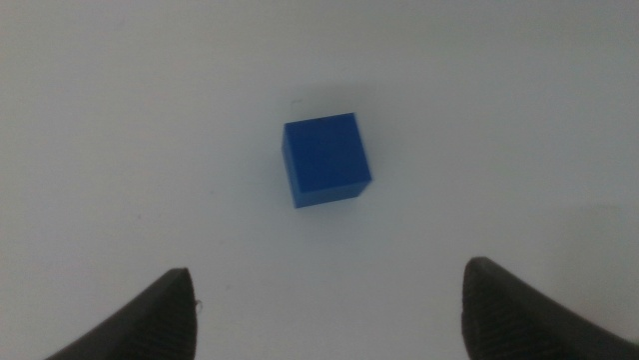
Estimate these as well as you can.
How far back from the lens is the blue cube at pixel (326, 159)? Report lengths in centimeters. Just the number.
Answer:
30.8
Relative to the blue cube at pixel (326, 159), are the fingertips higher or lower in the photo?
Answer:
lower
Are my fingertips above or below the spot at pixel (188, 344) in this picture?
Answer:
above
